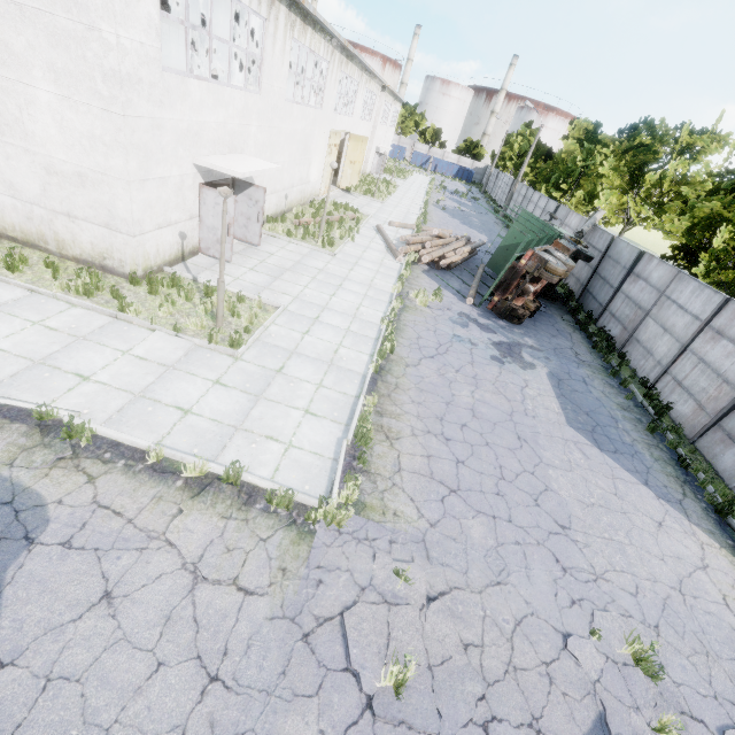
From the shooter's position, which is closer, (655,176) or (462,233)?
(655,176)

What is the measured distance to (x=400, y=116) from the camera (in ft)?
235

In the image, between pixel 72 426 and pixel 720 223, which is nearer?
pixel 72 426

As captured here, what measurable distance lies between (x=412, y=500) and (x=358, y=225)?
55.1 ft

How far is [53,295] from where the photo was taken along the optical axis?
8539mm

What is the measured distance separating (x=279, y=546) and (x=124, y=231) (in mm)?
8806

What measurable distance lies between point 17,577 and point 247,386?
4430mm

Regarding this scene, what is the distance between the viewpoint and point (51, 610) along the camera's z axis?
13.5 ft

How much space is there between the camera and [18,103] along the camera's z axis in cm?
823

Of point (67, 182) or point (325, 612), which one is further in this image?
point (67, 182)

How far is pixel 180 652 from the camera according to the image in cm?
411

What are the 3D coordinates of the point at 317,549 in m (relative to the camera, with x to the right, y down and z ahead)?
(-0.74, 2.70, 5.45)

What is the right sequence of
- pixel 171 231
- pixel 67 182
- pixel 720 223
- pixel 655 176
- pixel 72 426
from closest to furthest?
pixel 72 426 → pixel 67 182 → pixel 171 231 → pixel 720 223 → pixel 655 176

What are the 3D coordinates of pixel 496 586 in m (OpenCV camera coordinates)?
(2.01, 3.41, 5.73)

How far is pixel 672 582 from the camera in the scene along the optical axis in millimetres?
6668

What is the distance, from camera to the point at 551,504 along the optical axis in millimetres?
7457

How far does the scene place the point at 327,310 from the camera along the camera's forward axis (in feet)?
38.7

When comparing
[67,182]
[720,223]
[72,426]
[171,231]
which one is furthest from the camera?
[720,223]

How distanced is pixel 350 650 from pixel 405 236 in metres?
19.8

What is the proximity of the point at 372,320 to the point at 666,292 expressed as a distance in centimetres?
1140

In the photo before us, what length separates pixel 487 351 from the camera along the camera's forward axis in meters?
12.4

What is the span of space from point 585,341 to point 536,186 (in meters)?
42.0

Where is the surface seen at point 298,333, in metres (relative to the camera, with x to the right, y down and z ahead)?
(-1.93, -0.94, 10.20)
